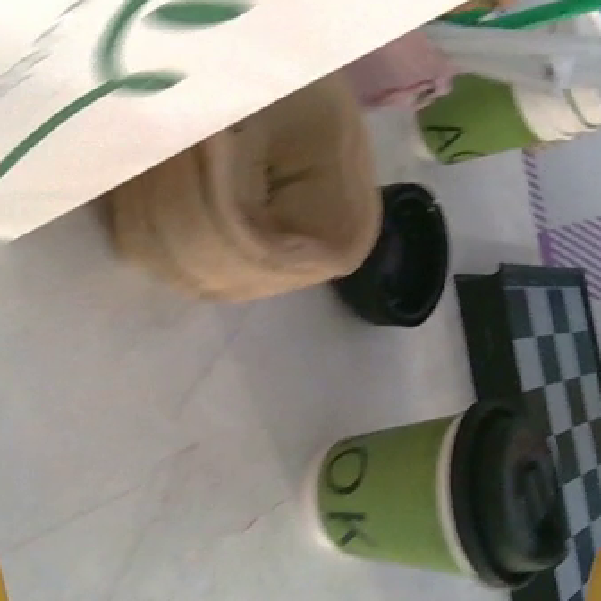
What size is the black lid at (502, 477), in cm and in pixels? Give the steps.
Physical size ≈ 8.5 cm
Edges: (489, 403), (522, 584)
Apparent size = sqrt((522 - 489)^2 + (584 - 403)^2) = 184 px
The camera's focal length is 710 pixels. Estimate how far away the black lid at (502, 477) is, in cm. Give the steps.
Distance = focal length * physical size / apparent size = 710 * 8.5 / 184 = 32.8 cm
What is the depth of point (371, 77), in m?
0.379
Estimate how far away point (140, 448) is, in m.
0.321
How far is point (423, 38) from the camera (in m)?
0.352
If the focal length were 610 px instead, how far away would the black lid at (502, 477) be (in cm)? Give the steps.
Distance = focal length * physical size / apparent size = 610 * 8.5 / 184 = 28.2 cm
